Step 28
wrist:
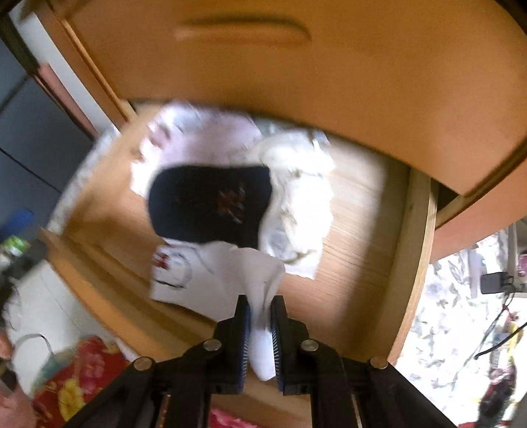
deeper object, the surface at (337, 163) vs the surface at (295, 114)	The surface at (337, 163).
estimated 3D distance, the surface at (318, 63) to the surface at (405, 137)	0.079 m.
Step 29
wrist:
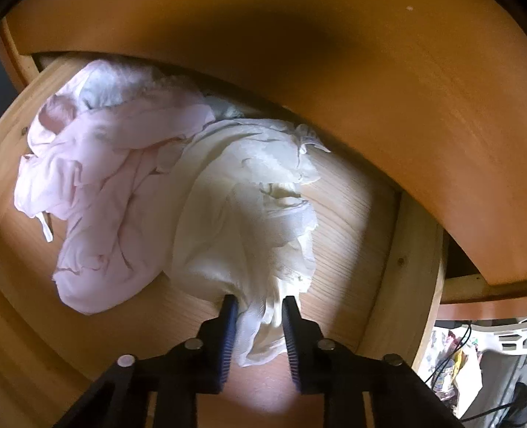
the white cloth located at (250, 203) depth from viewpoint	0.112 m.
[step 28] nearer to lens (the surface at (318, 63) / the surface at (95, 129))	The surface at (318, 63).
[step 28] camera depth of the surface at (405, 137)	0.132 m.
